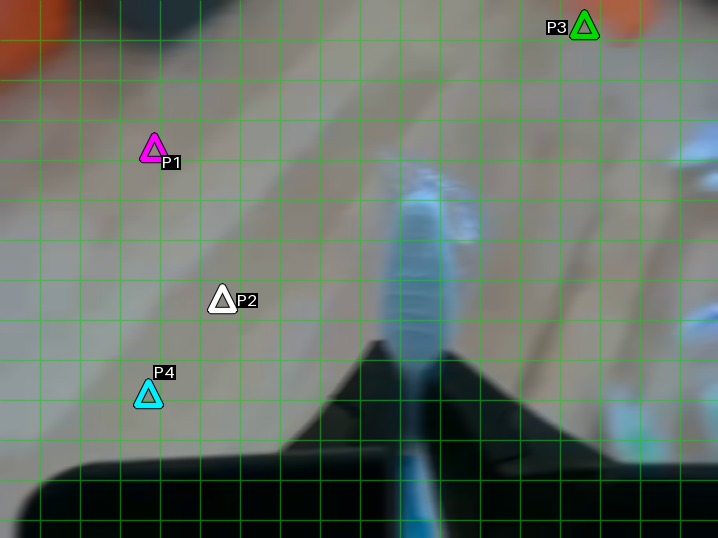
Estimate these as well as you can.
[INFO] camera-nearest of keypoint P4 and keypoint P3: Keypoint P4.
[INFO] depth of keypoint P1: 0.296 m.
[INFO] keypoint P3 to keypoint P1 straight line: 0.374 m.
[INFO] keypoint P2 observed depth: 0.263 m.
